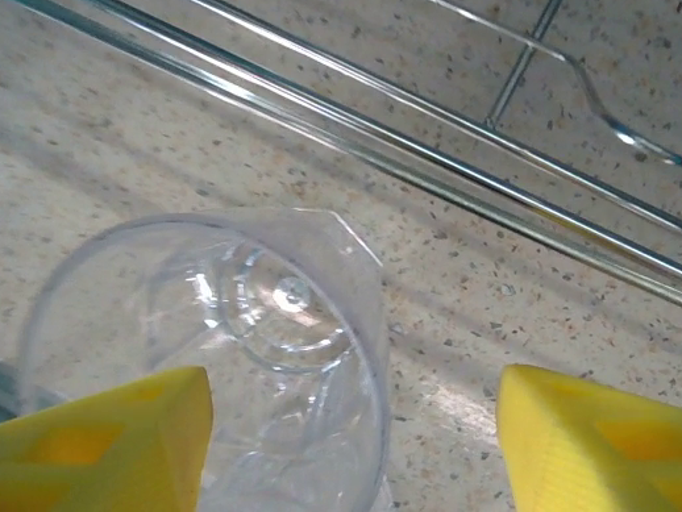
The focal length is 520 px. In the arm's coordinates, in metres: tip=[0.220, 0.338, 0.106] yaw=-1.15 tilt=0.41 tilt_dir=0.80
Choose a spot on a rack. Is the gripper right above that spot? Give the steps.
Rack: at (161, 44)
Where the gripper would land: (394, 275)
Gap right in the image ≈ -0.087 m
Gap up in the image ≈ 0.086 m
Image right, in the arm's axes = (cos(yaw), sin(yaw)) = (cos(-1.15), sin(-1.15)) = (0.408, -0.913)
Image up, in the arm's axes = (-sin(yaw), cos(yaw)) = (0.913, 0.408)
Move = gap right * image right + gap up * image up = -0.087 * (0.408, -0.913) + 0.086 * (0.913, 0.408) = (0.043, 0.115) m
Goal = tip + move = (0.220, 0.338) + (0.043, 0.115) = (0.263, 0.453) m
Distance to move = sqrt(0.043^2 + 0.115^2) = 0.123 m
Lined up (within 0.02 m)? 0.123 >= 0.02, so no
